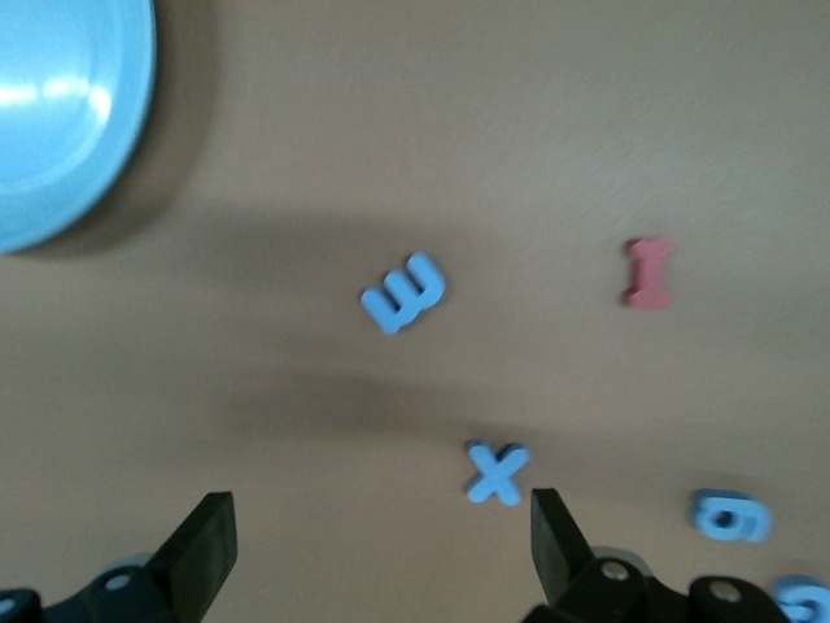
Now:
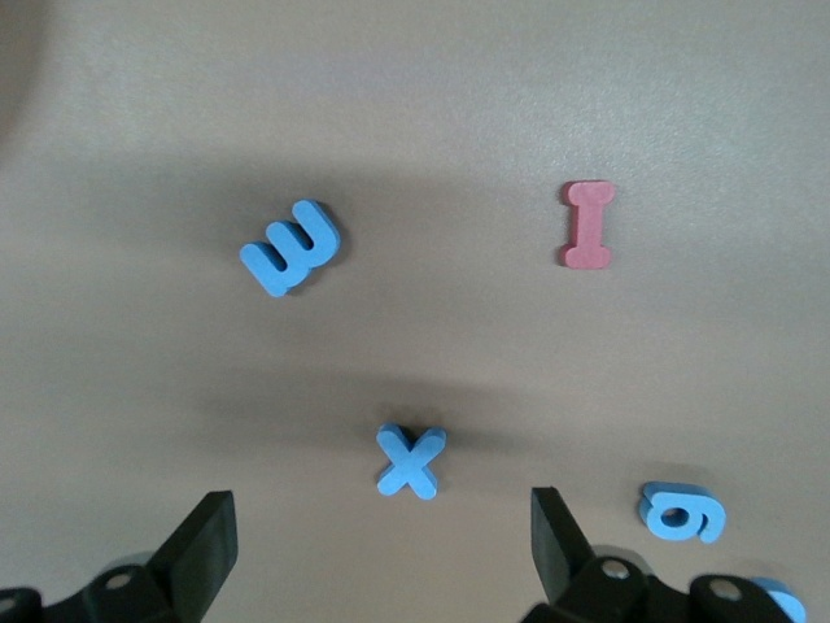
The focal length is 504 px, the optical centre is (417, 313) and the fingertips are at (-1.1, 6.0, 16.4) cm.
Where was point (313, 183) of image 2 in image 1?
[424, 240]
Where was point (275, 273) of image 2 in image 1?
[390, 314]
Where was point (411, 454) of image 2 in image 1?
[498, 466]
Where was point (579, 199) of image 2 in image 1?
[641, 253]
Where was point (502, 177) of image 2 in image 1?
[578, 235]
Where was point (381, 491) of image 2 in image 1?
[470, 499]
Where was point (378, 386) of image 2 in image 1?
[470, 408]
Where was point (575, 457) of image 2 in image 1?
[635, 467]
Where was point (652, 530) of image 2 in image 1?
[703, 531]
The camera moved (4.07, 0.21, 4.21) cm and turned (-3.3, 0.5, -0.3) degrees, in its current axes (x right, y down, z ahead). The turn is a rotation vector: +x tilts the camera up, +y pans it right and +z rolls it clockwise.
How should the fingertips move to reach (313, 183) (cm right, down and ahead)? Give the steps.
Same point in image 1: (424, 240)
Lens distortion: small
Corrected for the turn = (424, 240) rotated by (3.3, -0.5, 0.3) degrees = (420, 210)
Parallax in x = 420 − 313 = 107 px
Pixels from centre = 420 − 417 = 3 px
Depth = (focal length × move right − pixels from centre × move ahead) ÷ parallax = (504 × 4.07 − 3 × 4.21) ÷ 107 = (2051.28 − 12.63) ÷ 107 = 2038.65 ÷ 107 = 19.1 cm
Right of the camera = (x − centre x) × depth ÷ focal length = (313 − 417) × 19.1 ÷ 504 = -3.9 cm
Down from the camera = (y − centre y) × depth ÷ focal length = (183 − 313) × 19.1 ÷ 504 = -4.9 cm
Offset = (right, down, depth) − fingertips = (-3.9, -4.9, 19.1) − (-1.1, 6.0, 16.4) = (-2.8, -10.9, 2.7) cm
Would the fingertips close on that exact spot? no
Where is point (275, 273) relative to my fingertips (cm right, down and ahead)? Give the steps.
Same point in image 1: (390, 314)
Lens distortion: small
Corrected for the turn = (390, 314) rotated by (3.3, -0.5, 0.3) degrees = (386, 285)
Parallax in x = 386 − 275 = 111 px
Pixels from centre = 386 − 417 = -31 px
Depth = (focal length × move right − pixels from centre × move ahead) ÷ parallax = (504 × 4.07 − (-31) × 4.21) ÷ 111 = (2051.28 − (-130.51)) ÷ 111 = 2181.79 ÷ 111 = 19.7 cm
Right of the camera = (x − centre x) × depth ÷ focal length = (275 − 417) × 19.7 ÷ 504 = -5.6 cm
Down from the camera = (y − centre y) × depth ÷ focal length = (273 − 313) × 19.7 ÷ 504 = -1.6 cm
Offset = (right, down, depth) − fingertips = (-5.6, -1.6, 19.7) − (-1.1, 6.0, 16.4) = (-4.5, -7.6, 3.3) cm
Would the fingertips close on that exact spot? no
